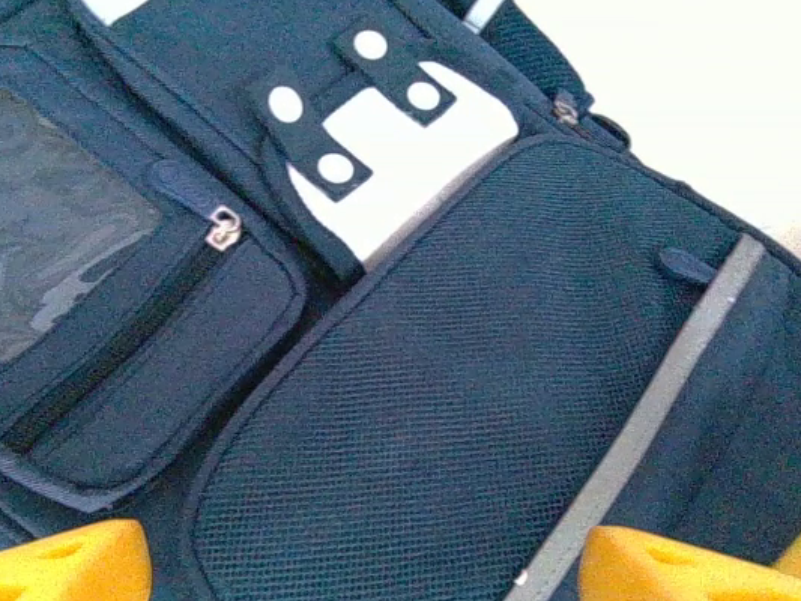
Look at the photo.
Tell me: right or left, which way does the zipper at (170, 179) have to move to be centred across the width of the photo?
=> right
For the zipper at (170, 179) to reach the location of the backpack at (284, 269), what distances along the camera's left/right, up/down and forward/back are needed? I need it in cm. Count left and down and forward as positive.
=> -4.5, 3.6, -0.4
